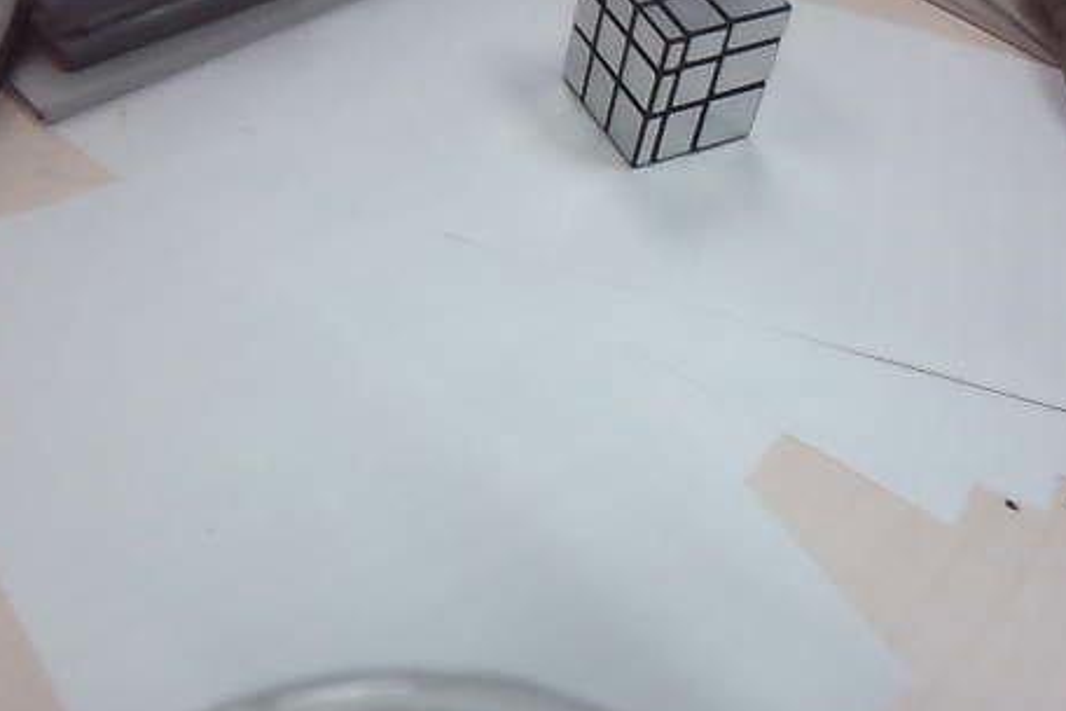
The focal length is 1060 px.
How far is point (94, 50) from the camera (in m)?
0.402
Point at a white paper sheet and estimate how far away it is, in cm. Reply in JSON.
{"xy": [919, 206], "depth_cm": 43.9}
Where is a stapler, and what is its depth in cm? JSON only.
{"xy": [104, 5], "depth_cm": 39.6}
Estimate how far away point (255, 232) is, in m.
0.378
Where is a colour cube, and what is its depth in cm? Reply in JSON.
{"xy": [674, 36], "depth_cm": 37.9}
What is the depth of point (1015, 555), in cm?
35.5
